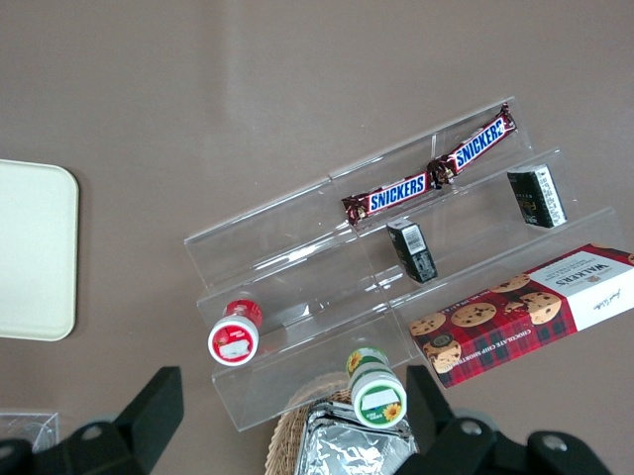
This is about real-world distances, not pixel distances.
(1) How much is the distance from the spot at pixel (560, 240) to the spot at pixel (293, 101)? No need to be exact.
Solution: Approx. 0.40 metres
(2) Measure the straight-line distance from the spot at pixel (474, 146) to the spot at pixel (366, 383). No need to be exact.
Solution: Approx. 0.34 metres
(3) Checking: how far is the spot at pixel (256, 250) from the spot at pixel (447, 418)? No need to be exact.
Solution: Approx. 0.49 metres
